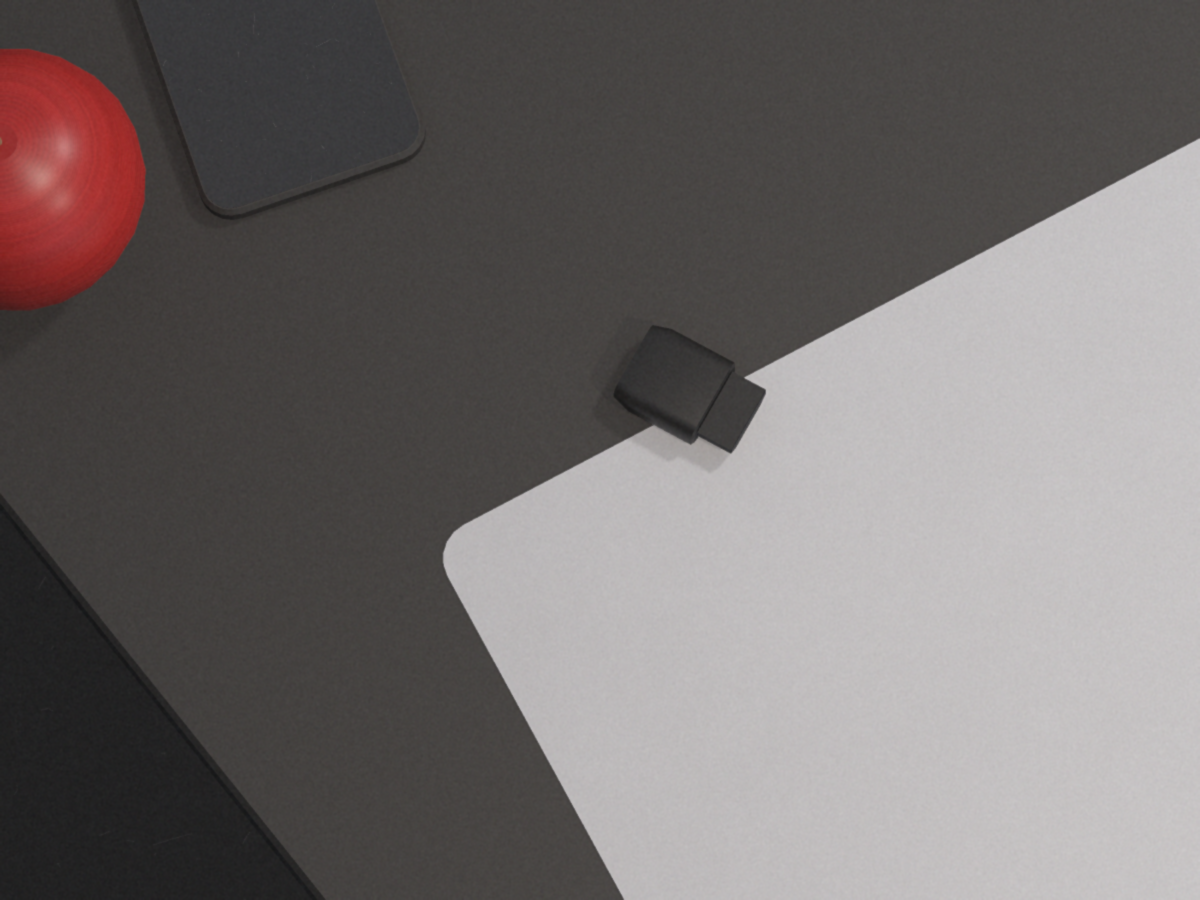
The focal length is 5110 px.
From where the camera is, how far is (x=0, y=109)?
5.254 ft

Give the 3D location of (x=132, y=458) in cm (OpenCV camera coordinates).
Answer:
(-15.1, 0.3, 165.1)

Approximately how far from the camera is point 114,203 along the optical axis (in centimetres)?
161.3

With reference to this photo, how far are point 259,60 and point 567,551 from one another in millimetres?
193

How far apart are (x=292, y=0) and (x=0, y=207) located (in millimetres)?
141

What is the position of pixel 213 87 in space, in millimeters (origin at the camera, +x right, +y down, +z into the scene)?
(-127, -119, 1674)

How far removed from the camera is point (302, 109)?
5.484 ft

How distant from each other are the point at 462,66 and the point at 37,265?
0.167 meters

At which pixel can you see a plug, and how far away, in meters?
(688, 390), 1.639 meters

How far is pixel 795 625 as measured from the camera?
163.3 centimetres

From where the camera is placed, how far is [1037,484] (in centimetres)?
164.4

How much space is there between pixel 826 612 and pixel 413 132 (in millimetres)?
208

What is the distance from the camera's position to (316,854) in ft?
5.305

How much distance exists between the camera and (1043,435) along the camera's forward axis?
1.648 meters

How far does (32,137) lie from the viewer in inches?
62.94
